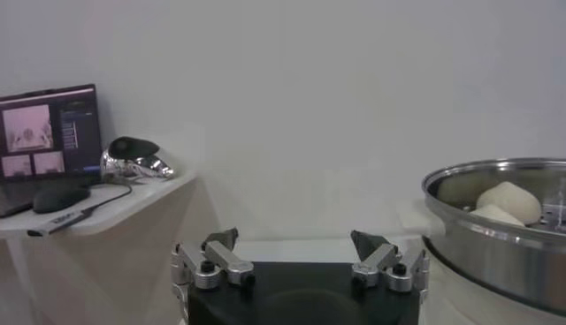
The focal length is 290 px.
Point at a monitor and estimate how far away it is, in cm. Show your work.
Position in the image: (49, 130)
Edge pixels: (45, 90), (51, 176)
Apparent span = √((51 − 45)² + (176 − 90)²) = 86 px
Actual span ≈ 23.6 cm
Distance = focal length × actual span / apparent span = 290 × 23.6 / 86 = 79.6 cm
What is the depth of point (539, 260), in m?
0.242
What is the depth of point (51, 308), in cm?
94.1
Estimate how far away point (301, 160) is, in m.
0.721
